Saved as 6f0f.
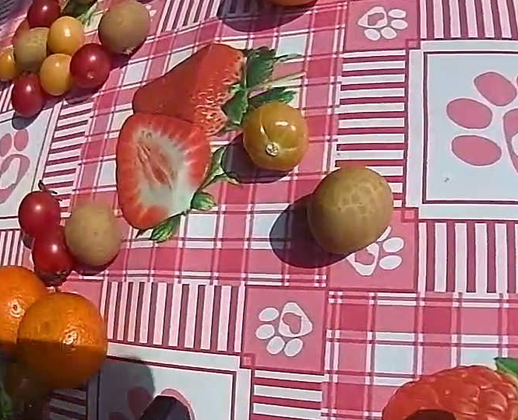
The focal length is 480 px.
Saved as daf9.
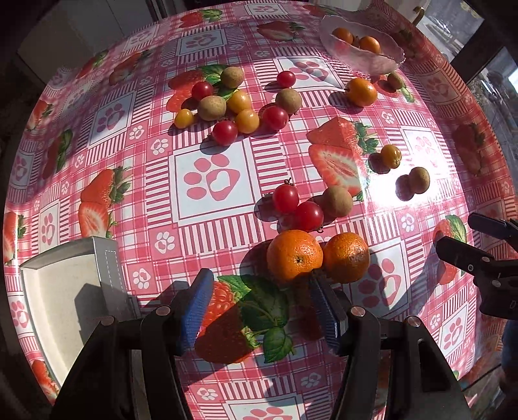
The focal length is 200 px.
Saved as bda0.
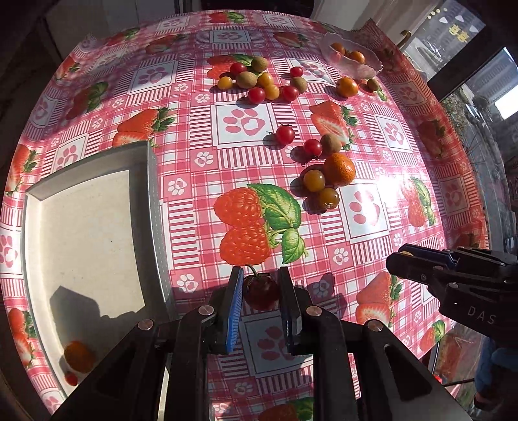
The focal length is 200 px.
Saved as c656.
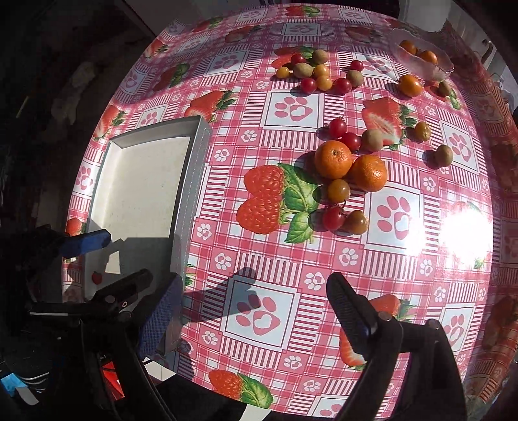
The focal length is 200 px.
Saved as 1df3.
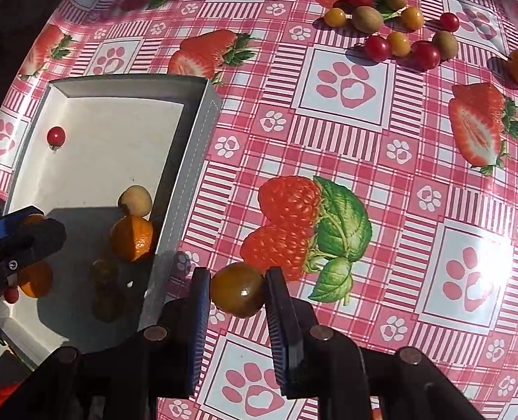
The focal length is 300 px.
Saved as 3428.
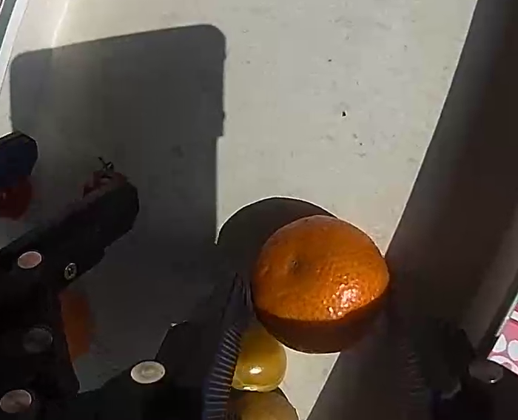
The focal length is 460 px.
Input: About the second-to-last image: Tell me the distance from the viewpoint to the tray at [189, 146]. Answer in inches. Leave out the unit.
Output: 8
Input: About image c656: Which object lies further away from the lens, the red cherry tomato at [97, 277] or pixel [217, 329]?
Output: red cherry tomato at [97, 277]
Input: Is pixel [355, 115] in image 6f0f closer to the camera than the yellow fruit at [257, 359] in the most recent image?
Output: No.
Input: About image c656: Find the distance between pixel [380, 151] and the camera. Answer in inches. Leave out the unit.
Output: 7
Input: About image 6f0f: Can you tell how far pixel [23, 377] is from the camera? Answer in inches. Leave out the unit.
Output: 7
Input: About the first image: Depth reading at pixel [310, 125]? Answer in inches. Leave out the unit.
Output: 7
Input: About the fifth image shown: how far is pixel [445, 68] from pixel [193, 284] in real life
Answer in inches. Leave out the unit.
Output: 10
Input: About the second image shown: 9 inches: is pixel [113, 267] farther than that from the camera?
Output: No.
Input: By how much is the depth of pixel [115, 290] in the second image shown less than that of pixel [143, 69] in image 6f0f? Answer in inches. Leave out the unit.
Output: 4
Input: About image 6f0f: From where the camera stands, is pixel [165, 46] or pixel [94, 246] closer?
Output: pixel [94, 246]
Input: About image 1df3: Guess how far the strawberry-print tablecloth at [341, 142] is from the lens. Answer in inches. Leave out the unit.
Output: 8
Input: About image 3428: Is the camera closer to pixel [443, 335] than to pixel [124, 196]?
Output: Yes.
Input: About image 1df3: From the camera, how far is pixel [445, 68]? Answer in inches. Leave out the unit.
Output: 8
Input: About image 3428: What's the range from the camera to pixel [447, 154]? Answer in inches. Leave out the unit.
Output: 5
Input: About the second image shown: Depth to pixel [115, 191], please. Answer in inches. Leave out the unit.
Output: 6
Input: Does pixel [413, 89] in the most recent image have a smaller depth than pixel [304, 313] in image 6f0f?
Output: Yes.
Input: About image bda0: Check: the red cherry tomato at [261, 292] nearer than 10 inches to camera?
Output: Yes.
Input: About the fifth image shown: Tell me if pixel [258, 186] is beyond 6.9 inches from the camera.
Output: Yes.
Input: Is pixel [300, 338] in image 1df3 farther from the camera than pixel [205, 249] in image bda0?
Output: No.
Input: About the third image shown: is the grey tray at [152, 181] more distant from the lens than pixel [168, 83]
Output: No.
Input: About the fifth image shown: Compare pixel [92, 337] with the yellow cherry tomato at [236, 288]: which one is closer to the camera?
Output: yellow cherry tomato at [236, 288]
